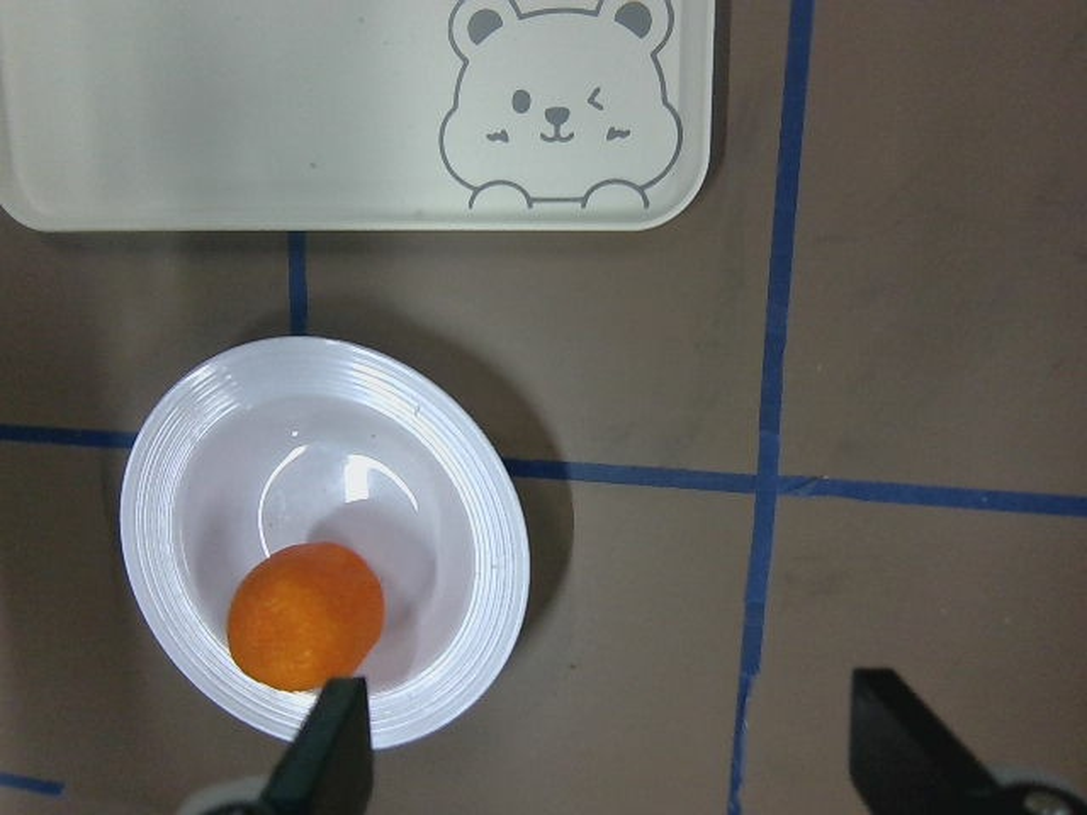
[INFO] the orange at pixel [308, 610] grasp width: 7.3 cm
